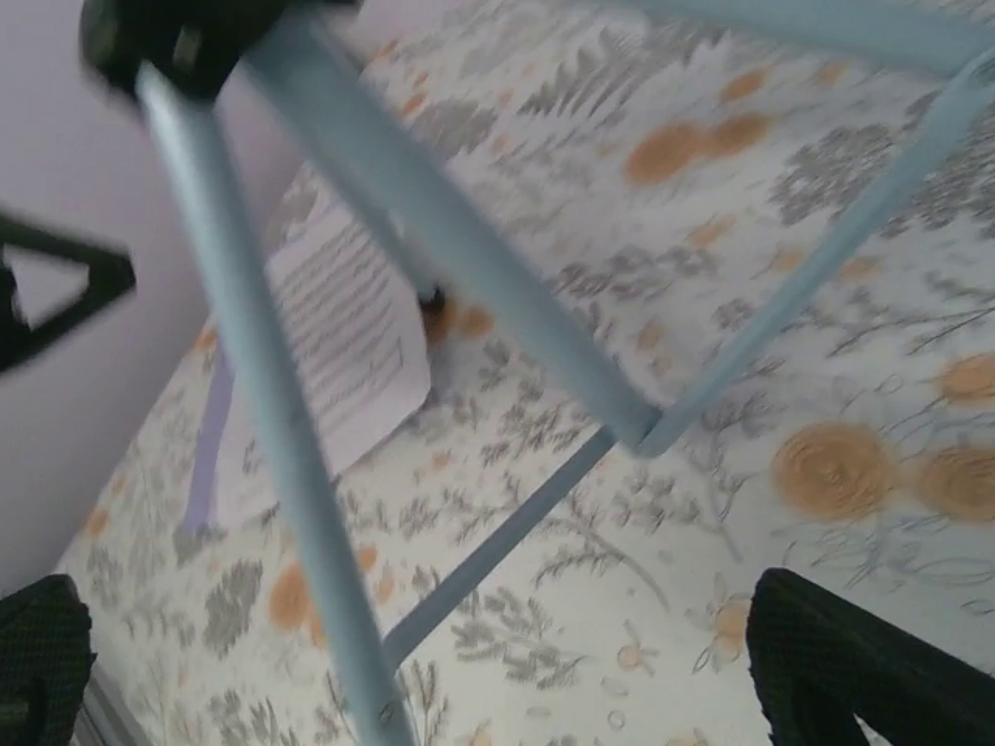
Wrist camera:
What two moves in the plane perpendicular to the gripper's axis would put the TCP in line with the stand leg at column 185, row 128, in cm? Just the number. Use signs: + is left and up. [+4.6, +6.1]
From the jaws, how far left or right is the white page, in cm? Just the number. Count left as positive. +6.0
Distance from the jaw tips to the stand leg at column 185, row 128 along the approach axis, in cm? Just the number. 6.0
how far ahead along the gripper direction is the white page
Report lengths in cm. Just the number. 42.5
